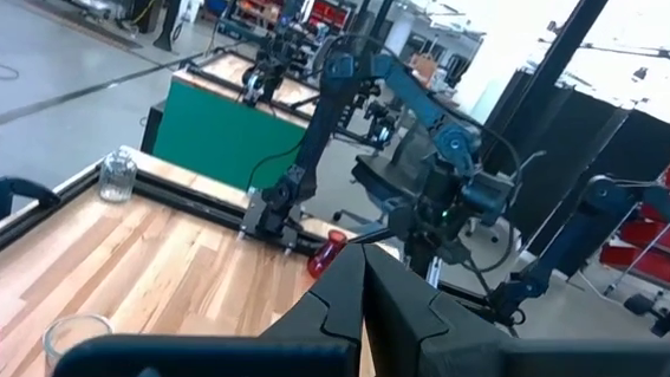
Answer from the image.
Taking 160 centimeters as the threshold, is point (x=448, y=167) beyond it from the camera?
No.
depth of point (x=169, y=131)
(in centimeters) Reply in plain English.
In this image, the depth of point (x=169, y=131) is roughly 176.6 centimeters.
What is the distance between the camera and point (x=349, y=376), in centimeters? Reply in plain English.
The distance from the camera to point (x=349, y=376) is 3.6 centimeters.
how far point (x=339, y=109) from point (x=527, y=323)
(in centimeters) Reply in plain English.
From point (x=339, y=109) to point (x=527, y=323) it is 280.6 centimeters.
